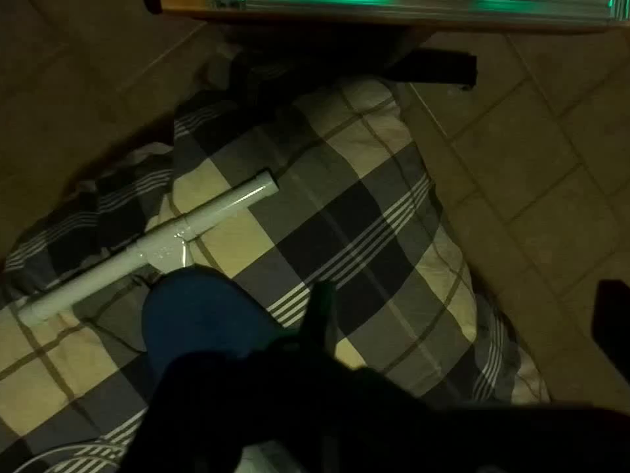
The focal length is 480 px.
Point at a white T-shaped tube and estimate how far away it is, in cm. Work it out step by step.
Position in the image: (156, 244)
Endpoints: (22, 322), (277, 190)
Span in pixels = sqrt((277 - 22)^2 + (322 - 190)^2) = 287 px
Physical span ≈ 35.1 cm
Depth = focal length * physical span / span in pixels = 480 * 35.1 / 287 = 58.7 cm
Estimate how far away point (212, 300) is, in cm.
60.6
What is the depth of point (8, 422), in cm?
60.3
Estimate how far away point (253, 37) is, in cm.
109.8
